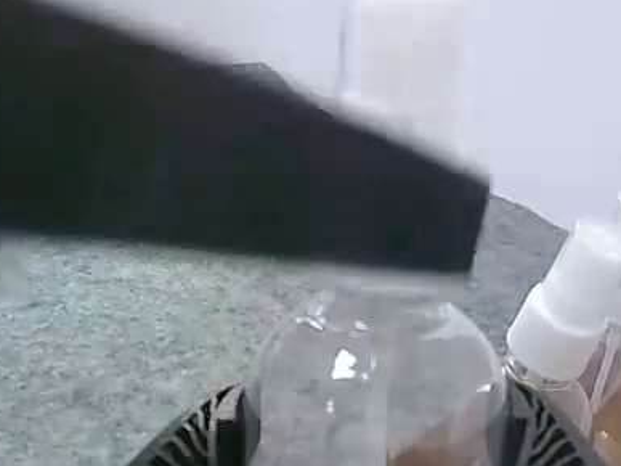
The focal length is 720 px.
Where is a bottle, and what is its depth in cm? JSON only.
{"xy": [556, 331], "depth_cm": 18.8}
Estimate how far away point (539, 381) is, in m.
0.20
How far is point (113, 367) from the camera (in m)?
0.31
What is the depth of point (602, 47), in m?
0.46
